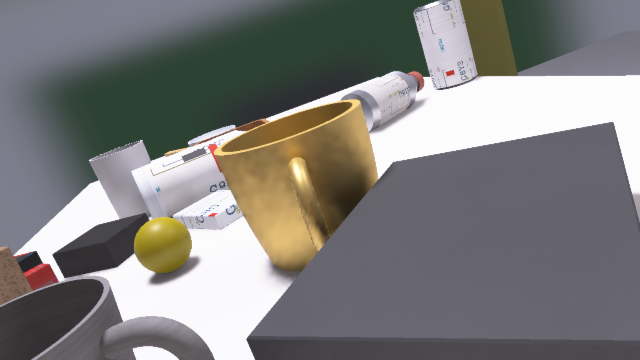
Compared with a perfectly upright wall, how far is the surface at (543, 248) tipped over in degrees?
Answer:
90
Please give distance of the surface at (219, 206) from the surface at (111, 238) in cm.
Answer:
9.8
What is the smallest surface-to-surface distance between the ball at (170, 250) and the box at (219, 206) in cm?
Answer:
4.4
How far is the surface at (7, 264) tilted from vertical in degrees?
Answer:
0
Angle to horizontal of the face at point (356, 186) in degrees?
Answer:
84
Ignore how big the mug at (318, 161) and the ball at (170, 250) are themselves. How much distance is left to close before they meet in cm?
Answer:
6.4
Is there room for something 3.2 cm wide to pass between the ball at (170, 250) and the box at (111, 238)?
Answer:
yes
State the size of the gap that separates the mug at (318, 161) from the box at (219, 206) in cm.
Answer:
9.3
